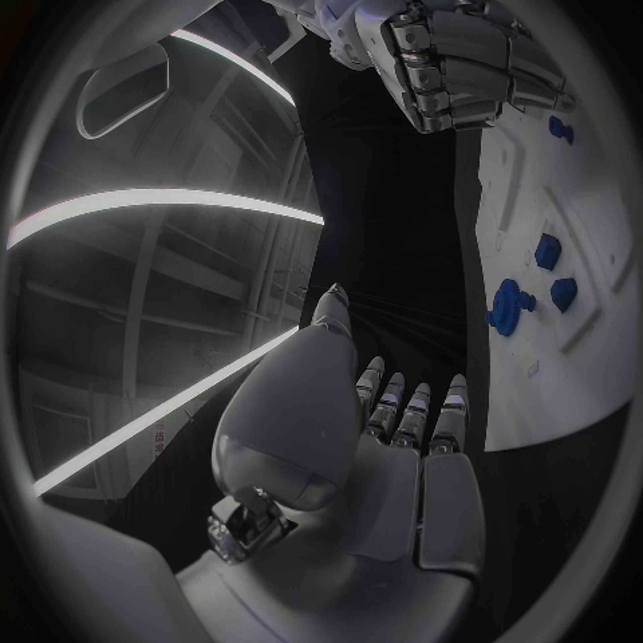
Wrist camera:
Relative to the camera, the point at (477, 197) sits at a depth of 30 centimeters.
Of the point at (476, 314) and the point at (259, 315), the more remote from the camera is the point at (259, 315).
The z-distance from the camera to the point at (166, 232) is 147 centimeters.
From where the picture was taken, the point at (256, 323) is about 208 centimeters away.
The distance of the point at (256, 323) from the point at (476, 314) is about 210 centimeters.
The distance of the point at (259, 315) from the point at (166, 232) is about 134 centimeters.
